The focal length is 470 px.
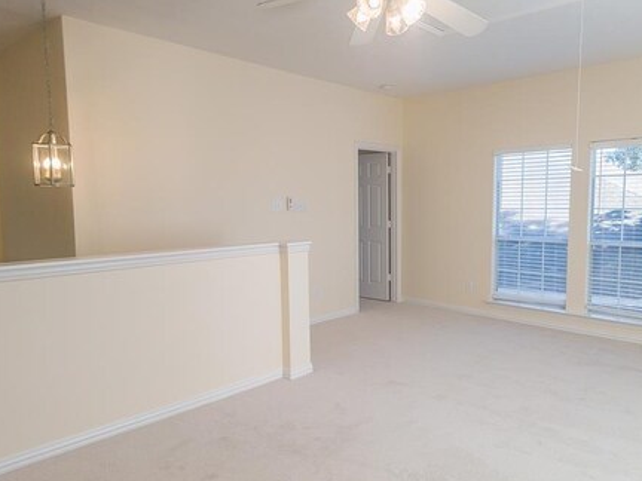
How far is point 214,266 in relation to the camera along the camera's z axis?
321 centimetres

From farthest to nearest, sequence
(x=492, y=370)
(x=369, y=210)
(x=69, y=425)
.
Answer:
(x=369, y=210), (x=492, y=370), (x=69, y=425)

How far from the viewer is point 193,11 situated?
331cm

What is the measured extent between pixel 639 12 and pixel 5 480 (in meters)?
4.65

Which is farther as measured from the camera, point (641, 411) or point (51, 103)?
point (51, 103)

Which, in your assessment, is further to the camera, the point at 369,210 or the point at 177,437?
the point at 369,210

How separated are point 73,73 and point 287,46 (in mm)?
1605

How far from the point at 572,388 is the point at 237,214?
3.22m

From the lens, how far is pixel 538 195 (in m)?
4.80

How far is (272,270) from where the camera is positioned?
3500mm

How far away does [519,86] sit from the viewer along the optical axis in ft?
15.8

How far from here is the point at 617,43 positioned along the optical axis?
11.9 feet

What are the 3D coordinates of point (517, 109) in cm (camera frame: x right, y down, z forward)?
(214, -143, 484)

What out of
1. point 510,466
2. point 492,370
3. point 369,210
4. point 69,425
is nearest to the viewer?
point 510,466

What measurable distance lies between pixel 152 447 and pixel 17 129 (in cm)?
310

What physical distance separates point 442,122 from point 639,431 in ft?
13.2

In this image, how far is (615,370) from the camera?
3430 millimetres

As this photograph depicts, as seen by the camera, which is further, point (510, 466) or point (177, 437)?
point (177, 437)

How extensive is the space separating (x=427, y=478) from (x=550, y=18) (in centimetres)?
313

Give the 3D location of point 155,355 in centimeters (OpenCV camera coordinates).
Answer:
(-100, 71, 299)

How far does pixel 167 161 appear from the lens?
4070mm

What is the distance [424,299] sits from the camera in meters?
5.96

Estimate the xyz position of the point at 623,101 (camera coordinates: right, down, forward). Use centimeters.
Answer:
(283, -130, 406)
